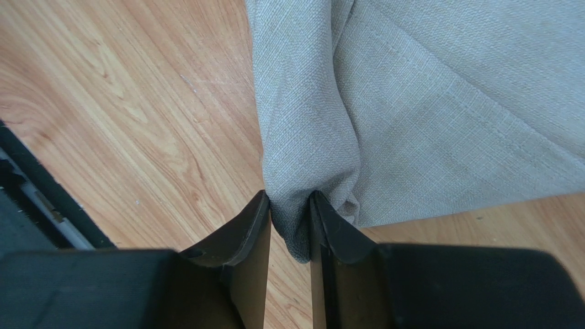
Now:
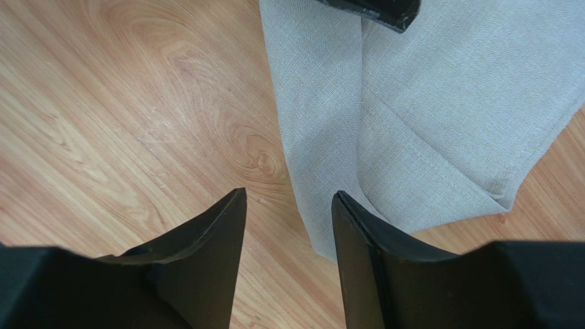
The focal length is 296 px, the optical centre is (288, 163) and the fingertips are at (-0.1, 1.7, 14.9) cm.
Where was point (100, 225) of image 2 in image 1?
[138, 171]
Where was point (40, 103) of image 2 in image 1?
[84, 25]
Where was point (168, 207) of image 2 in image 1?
[208, 161]
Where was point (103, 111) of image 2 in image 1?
[147, 40]
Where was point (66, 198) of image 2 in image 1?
[107, 136]
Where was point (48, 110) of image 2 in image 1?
[91, 35]
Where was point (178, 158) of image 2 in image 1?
[224, 103]
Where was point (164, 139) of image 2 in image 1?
[210, 79]
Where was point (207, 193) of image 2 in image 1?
[254, 151]
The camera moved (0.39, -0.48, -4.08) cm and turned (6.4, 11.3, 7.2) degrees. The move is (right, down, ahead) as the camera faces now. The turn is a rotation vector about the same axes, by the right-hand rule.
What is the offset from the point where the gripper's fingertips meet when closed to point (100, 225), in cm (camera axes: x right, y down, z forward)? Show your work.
Same point in image 1: (138, 171)
Lens distortion: small
Without the rotation = (138, 171) rotated by (-6.4, -11.3, -7.2) degrees = (57, 233)
Shift in x = 57 - 100 = -43 px
Pixels from centre = 57 - 288 = -231 px
Depth = (focal length * move right - pixels from centre * move ahead) / shift = (296 * 0.39 - (-231) * (-4.08)) / (-43) = (115.44 - 942.48) / (-43) = -827.04 / (-43) = 19.2 cm
Right of the camera: about -12.4 cm
Down from the camera: about 4.1 cm
Offset = (right, down, depth) - fingertips = (-12.4, 4.1, 19.2) - (-0.1, 1.7, 14.9) = (-12.3, 2.4, 4.3) cm
Between the fingers? no
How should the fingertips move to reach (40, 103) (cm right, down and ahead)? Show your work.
Same point in image 1: (84, 25)
Lens distortion: small
Without the rotation = (84, 25) rotated by (-6.4, -11.3, -7.2) degrees = (-22, 76)
Shift in x = -22 - 40 = -62 px
Pixels from centre = -22 - 288 = -310 px
Depth = (focal length * move right - pixels from centre * move ahead) / shift = (296 * 0.39 - (-310) * (-4.08)) / (-62) = (115.44 - 1264.8) / (-62) = -1149.36 / (-62) = 18.5 cm
Right of the camera: about -15.8 cm
Down from the camera: about -3.8 cm
Offset = (right, down, depth) - fingertips = (-15.8, -3.8, 18.5) - (-0.1, 1.7, 14.9) = (-15.7, -5.5, 3.6) cm
Between the fingers? no
